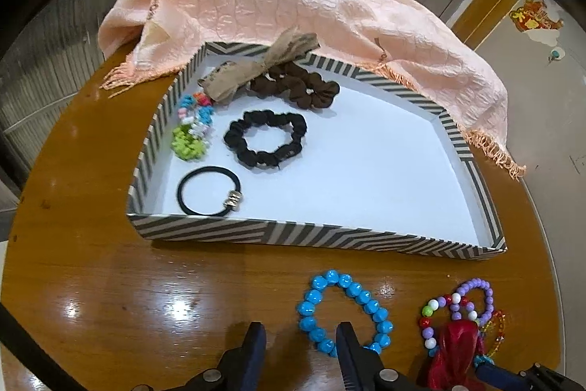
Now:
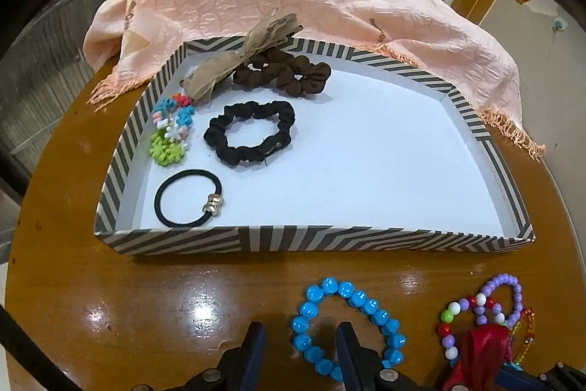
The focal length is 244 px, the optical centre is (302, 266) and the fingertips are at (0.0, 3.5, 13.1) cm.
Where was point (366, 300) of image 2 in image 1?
[361, 291]
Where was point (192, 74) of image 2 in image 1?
[212, 75]
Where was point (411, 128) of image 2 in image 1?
[404, 146]
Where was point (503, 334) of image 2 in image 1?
[474, 329]
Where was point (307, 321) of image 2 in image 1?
[313, 306]
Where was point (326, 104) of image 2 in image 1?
[332, 118]
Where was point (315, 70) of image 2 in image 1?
[327, 88]
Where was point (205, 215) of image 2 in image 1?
[227, 208]
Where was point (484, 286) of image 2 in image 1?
[460, 288]
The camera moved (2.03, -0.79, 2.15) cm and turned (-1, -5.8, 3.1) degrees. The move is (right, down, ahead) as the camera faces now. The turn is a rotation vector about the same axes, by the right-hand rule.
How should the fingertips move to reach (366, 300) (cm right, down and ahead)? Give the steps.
Same point in image 1: (361, 291)
Lens distortion: small
Corrected for the turn = (361, 291) rotated by (1, 5.8, -3.1) degrees = (389, 283)
Shift in x = 389 - 366 = 23 px
Pixels from centre = 389 - 302 = 87 px
Depth = (focal length × move right - pixels from centre × move ahead) / shift = (244 × 2.03 - 87 × 2.15) / 23 = (495.32 - 187.05) / 23 = 308.27 / 23 = 13.4 cm
Right of the camera = (x - centre x) × depth / focal length = (366 - 302) × 13.4 / 244 = 3.5 cm
Down from the camera = (y - centre y) × depth / focal length = (300 - 266) × 13.4 / 244 = 1.9 cm
From the fingertips = (right, down, depth) - fingertips = (3.5, 1.9, 13.4) - (0.0, 3.5, 13.1) = (3.5, -1.6, 0.3) cm
Between the fingers? maybe
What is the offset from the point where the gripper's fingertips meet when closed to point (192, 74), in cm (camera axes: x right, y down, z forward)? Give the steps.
Same point in image 1: (212, 75)
Lens distortion: too large to triangulate
Depth by eye ≈ 14.0 cm
Right of the camera ≈ -9.1 cm
Down from the camera ≈ -15.9 cm
From the fingertips = (right, down, depth) - fingertips = (-9.1, -15.9, 14.0) - (0.0, 3.5, 13.1) = (-9.1, -19.4, 0.9) cm
Between the fingers? no
